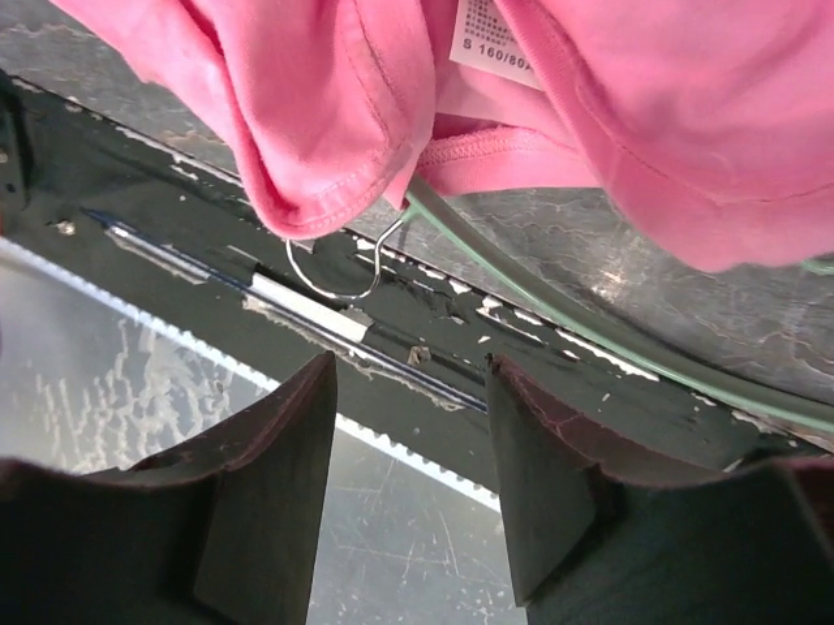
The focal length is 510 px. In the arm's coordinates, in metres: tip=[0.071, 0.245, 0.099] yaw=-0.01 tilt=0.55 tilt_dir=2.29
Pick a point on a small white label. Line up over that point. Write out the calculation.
Small white label: pixel (485, 44)
Going straight down, the gripper lands at: (490, 262)
Gap right in the image ~ 0.004 m
Gap up in the image ~ 0.085 m
Image right, in the arm's axes = (cos(yaw), sin(yaw)) = (cos(-0.01), sin(-0.01)) = (1.000, -0.010)
Image up, in the arm's axes = (-sin(yaw), cos(yaw)) = (0.010, 1.000)
Move = gap right * image right + gap up * image up = 0.004 * (1.000, -0.010) + 0.085 * (0.010, 1.000) = (0.005, 0.085) m
Goal = tip + move = (0.071, 0.245) + (0.005, 0.085) = (0.076, 0.330) m
Length of the move = sqrt(0.005**2 + 0.085**2) = 0.085 m
Lined up before the move (within 0.02 m)? 0.085 >= 0.02, so no
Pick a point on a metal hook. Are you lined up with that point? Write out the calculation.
Metal hook: pixel (392, 228)
Going straight down, the gripper lands at: (490, 262)
Gap right in the image ~ -0.046 m
Gap up in the image ~ 0.010 m
Image right, in the arm's axes = (cos(yaw), sin(yaw)) = (cos(-0.01), sin(-0.01)) = (1.000, -0.010)
Image up, in the arm's axes = (-sin(yaw), cos(yaw)) = (0.010, 1.000)
Move = gap right * image right + gap up * image up = -0.046 * (1.000, -0.010) + 0.010 * (0.010, 1.000) = (-0.046, 0.010) m
Goal = tip + move = (0.071, 0.245) + (-0.046, 0.010) = (0.025, 0.255) m
Length of the move = sqrt((-0.046)**2 + 0.010**2) = 0.047 m
Lined up (within 0.02 m)? 0.047 >= 0.02, so no
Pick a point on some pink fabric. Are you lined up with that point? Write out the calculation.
Pink fabric: pixel (687, 107)
Going straight down, the gripper lands at: (490, 262)
Gap right in the image ~ 0.061 m
Gap up in the image ~ 0.070 m
Image right, in the arm's axes = (cos(yaw), sin(yaw)) = (cos(-0.01), sin(-0.01)) = (1.000, -0.010)
Image up, in the arm's axes = (-sin(yaw), cos(yaw)) = (0.010, 1.000)
Move = gap right * image right + gap up * image up = 0.061 * (1.000, -0.010) + 0.070 * (0.010, 1.000) = (0.062, 0.069) m
Goal = tip + move = (0.071, 0.245) + (0.062, 0.069) = (0.133, 0.314) m
Length of the move = sqrt(0.062**2 + 0.069**2) = 0.093 m
Lined up (within 0.02 m)? 0.093 >= 0.02, so no
